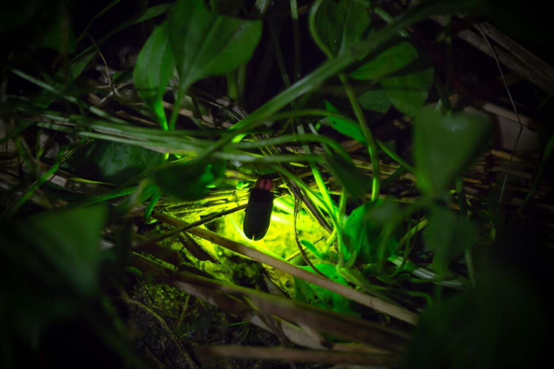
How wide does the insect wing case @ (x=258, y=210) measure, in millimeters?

Maybe 6 mm.

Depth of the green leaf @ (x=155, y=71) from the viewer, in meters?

The camera is 0.079 m from the green leaf @ (x=155, y=71).

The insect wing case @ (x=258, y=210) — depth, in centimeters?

9.3 cm from the camera.

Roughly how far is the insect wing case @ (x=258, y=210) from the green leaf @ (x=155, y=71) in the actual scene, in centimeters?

Somewhere around 3.9 cm.

